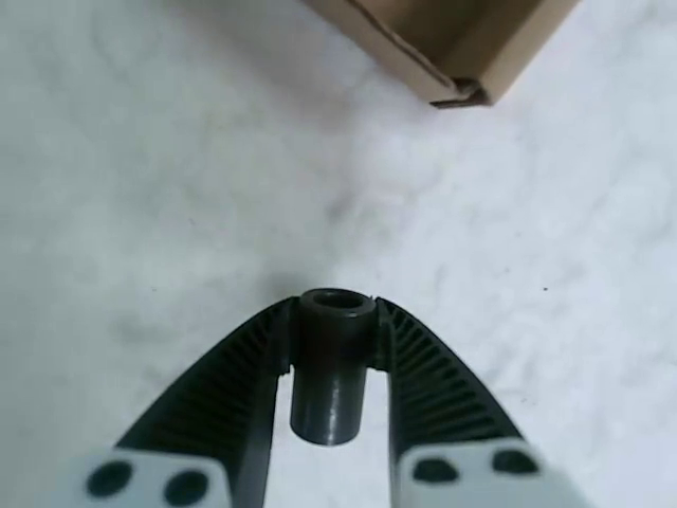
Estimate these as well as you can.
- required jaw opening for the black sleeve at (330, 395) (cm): 1.9
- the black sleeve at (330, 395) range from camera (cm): 12.0
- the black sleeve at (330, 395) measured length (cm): 4.0
